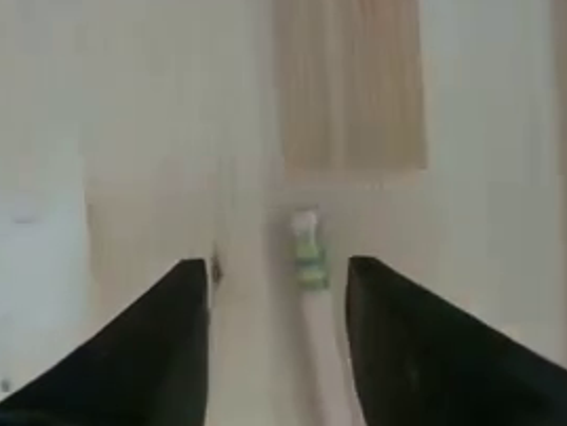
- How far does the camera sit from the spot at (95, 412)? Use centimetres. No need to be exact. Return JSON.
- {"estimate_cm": 6}
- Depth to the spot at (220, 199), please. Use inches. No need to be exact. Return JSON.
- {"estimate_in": 7}
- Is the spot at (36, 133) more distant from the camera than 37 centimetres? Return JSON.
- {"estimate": false}
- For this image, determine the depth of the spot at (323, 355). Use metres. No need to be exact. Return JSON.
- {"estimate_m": 0.18}
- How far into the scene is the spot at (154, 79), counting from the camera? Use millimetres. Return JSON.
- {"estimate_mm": 174}
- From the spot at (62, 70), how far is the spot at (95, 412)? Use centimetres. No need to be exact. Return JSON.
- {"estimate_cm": 13}
